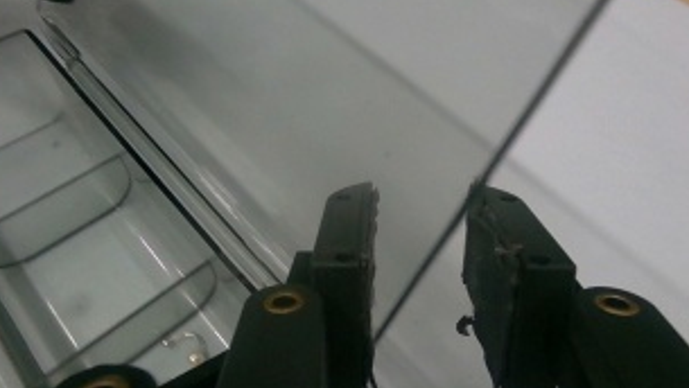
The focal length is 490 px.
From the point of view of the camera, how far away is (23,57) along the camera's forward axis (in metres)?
0.250

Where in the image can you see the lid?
(346, 80)

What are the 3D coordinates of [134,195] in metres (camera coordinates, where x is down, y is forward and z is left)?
(0.001, 0.203, 0.084)

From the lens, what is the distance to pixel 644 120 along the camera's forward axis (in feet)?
0.784

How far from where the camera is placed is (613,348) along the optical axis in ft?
0.198

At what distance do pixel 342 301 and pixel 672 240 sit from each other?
0.188m

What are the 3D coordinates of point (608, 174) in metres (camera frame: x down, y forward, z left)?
(-0.009, 0.218, -0.121)

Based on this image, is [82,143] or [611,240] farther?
[82,143]

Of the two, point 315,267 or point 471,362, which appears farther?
point 471,362

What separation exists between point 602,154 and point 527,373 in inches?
7.15

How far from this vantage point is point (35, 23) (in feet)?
0.869

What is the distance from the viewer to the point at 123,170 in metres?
0.210

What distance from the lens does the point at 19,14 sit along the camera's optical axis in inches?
10.55

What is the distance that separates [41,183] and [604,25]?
11.86 inches

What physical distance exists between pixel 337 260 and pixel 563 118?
7.93 inches

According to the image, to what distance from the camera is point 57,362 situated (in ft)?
0.542

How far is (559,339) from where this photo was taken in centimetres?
7.4

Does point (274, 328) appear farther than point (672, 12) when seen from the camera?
No
